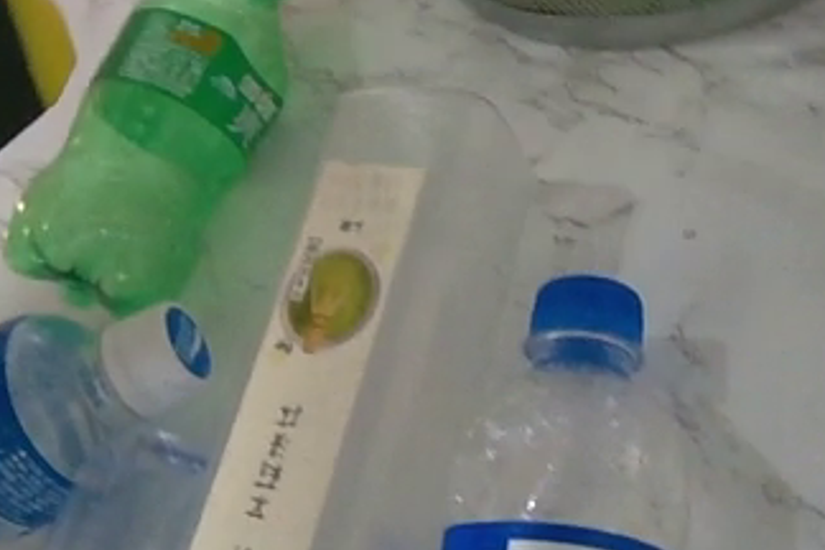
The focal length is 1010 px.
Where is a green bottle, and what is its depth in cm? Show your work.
Position in the image: (187, 92)
Edges: (100, 69), (250, 151)
Apparent size = √((250 − 100)² + (151 − 69)²) = 171 px
True size ≈ 5.6 cm
Distance = focal length × true size / apparent size = 1010 × 5.6 / 171 = 33.1 cm
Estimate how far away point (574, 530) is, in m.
0.218
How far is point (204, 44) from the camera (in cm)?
34.1
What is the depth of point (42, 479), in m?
0.292
